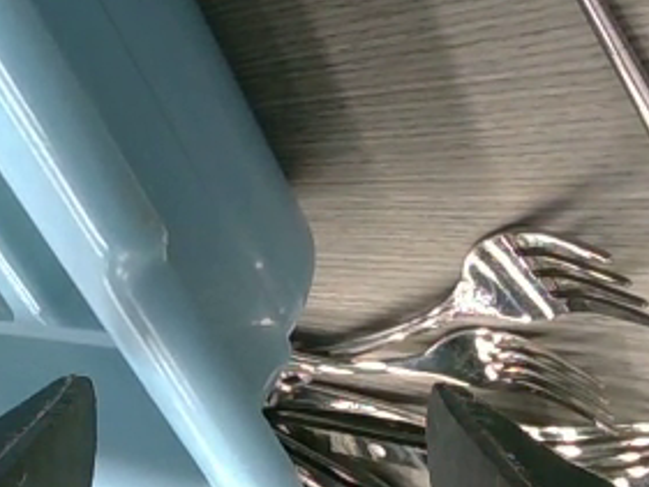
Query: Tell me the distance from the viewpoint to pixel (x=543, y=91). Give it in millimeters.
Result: 192 millimeters.
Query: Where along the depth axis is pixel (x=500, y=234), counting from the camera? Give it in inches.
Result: 8.7 inches.
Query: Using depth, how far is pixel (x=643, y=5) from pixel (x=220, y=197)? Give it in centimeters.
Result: 9.0 centimeters.
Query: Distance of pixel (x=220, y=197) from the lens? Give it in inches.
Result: 7.6 inches.
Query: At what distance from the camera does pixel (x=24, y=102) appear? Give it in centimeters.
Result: 13.3 centimeters.
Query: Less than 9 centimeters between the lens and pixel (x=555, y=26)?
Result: No.
